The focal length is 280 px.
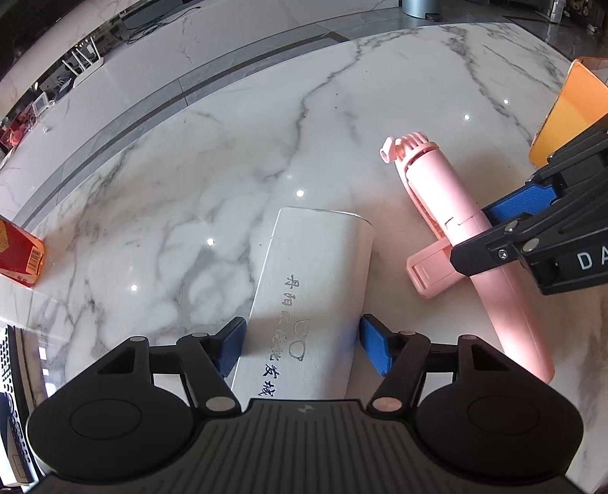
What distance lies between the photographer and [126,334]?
19.9cm

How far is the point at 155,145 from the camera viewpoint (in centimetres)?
29.0

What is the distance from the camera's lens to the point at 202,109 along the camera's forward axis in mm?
302

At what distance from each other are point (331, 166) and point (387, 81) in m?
0.150

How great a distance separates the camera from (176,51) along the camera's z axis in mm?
1028

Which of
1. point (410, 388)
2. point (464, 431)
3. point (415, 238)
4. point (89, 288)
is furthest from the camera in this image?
point (89, 288)

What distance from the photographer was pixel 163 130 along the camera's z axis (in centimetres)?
30.2

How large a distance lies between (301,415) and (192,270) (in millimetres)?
180

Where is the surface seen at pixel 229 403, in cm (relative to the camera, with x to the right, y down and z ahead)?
(-1.9, 3.7, 6.1)

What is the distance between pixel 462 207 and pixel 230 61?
141.8 cm

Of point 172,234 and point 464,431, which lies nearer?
point 464,431

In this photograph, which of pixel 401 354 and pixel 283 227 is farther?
pixel 283 227

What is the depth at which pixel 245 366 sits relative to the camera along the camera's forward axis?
13.3 cm

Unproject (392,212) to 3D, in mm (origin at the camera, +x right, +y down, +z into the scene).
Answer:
(65, -32, 205)

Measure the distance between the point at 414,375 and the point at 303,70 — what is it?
353 millimetres

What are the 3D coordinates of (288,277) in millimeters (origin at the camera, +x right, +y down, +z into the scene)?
(-9, 12, 147)

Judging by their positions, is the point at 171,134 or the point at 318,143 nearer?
the point at 318,143

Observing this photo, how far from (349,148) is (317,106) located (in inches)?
2.84

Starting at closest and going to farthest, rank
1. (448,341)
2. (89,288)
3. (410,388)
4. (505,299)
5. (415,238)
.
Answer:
1. (410,388)
2. (505,299)
3. (448,341)
4. (415,238)
5. (89,288)

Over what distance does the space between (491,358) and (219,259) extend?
0.190 metres

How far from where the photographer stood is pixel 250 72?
1.043 metres

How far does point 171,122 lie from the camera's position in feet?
1.000

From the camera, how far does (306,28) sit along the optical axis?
3.872ft
